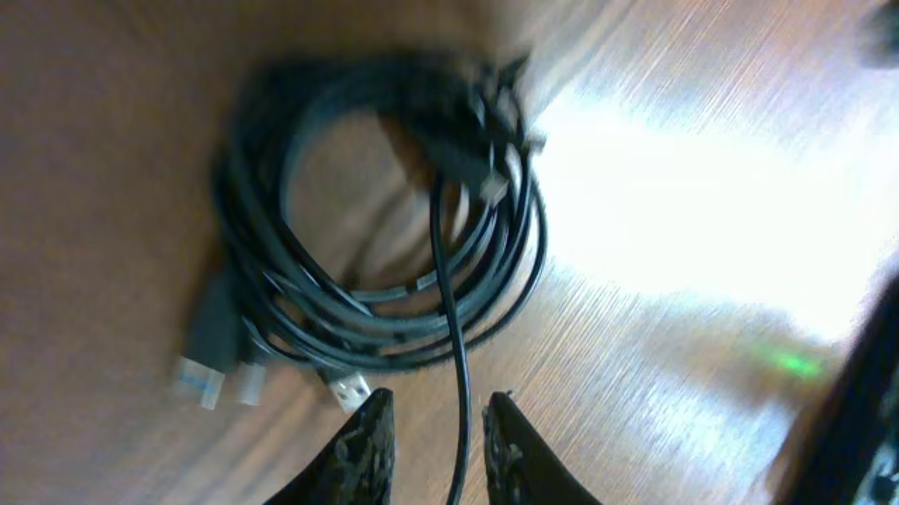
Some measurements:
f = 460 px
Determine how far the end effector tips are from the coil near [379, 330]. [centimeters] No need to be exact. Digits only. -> 6
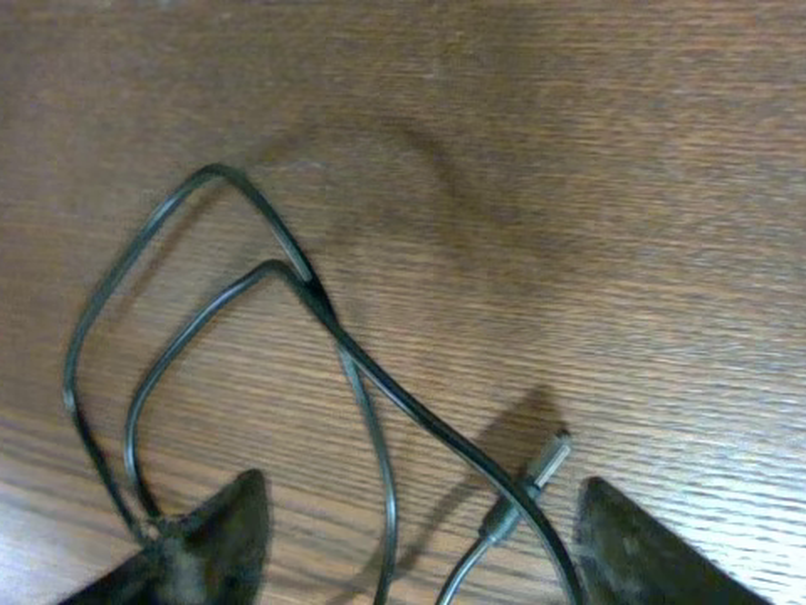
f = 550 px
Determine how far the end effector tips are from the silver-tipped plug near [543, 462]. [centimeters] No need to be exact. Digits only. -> 6
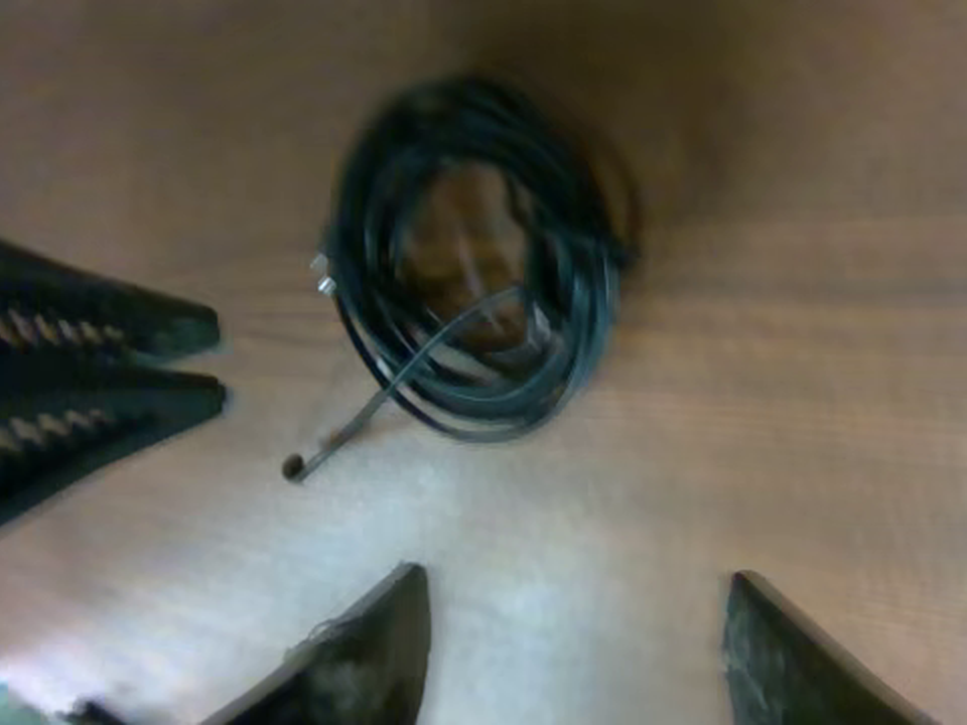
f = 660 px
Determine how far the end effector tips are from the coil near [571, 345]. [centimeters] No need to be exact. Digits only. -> 11
